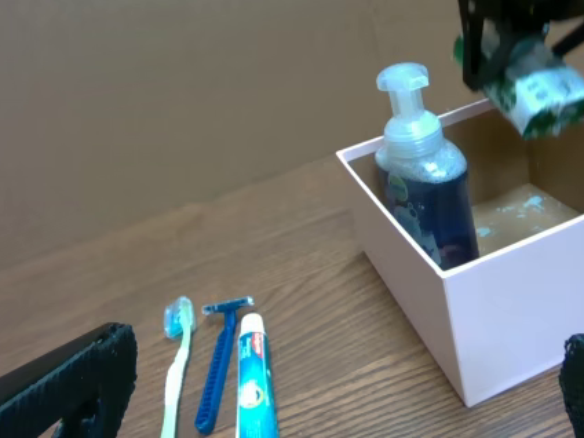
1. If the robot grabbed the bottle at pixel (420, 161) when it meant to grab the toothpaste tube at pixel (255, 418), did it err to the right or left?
right
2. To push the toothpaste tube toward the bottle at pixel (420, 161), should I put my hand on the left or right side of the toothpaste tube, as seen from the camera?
left
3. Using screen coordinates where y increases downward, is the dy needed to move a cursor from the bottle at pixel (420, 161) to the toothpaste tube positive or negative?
positive
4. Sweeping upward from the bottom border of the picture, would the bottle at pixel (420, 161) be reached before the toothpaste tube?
no
